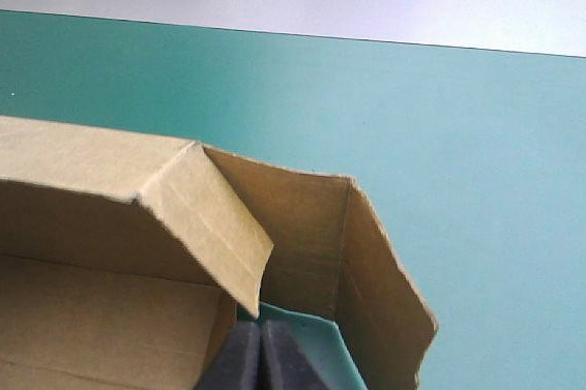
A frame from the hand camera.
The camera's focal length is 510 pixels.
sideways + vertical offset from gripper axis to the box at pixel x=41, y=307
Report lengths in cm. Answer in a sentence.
Go 19.1 centimeters to the left and 15.9 centimeters down.
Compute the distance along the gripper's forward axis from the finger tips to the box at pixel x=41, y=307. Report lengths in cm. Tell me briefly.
30.0 centimeters more.
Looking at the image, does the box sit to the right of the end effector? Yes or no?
no
